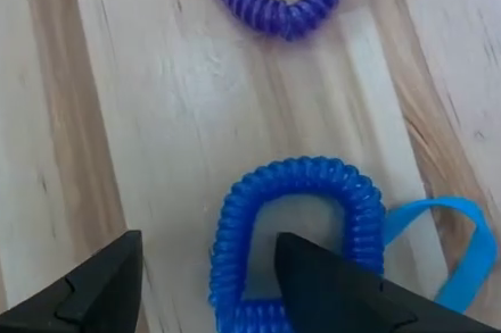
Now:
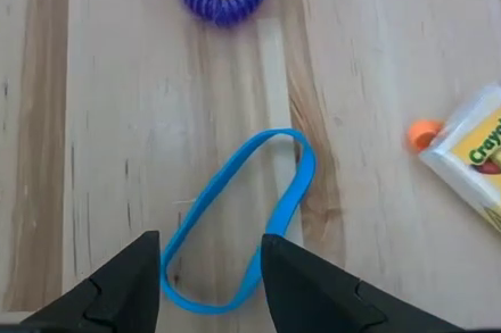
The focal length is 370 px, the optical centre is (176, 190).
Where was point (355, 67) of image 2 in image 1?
[492, 51]
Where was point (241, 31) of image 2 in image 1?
[320, 37]
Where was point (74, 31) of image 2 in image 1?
[105, 89]
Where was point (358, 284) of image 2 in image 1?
on the gripper
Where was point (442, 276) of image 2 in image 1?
out of view
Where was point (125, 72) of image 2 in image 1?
[181, 128]
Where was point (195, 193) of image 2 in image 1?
hidden
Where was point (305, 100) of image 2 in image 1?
[427, 115]
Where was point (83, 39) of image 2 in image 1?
[119, 97]
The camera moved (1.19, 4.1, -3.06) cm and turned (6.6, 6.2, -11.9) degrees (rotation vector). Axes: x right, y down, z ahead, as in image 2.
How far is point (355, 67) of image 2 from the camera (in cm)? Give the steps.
In image 1: (492, 51)
Lens distortion: small
Corrected for the turn = (492, 51) rotated by (-6.6, -6.2, 11.9) degrees = (437, 163)
Shift in y = 163 - 67 = 96 px
Pixels from centre = 163 - 190 = -27 px
Depth = (focal length * move down - pixels from centre * move ahead) / shift = (370 * 4.1 - (-27) * (-3.06)) / 96 = (1517 - 82.62) / 96 = 1434.38 / 96 = 14.9 cm
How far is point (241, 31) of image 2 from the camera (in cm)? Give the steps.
In image 1: (320, 37)
Lens distortion: small
Corrected for the turn = (320, 37) rotated by (-6.6, -6.2, 11.9) degrees = (294, 115)
Shift in y = 115 - 31 = 84 px
Pixels from centre = 115 - 190 = -75 px
Depth = (focal length * move down - pixels from centre * move ahead) / shift = (370 * 4.1 - (-75) * (-3.06)) / 84 = (1517 - 229.5) / 84 = 1287.5 / 84 = 15.3 cm
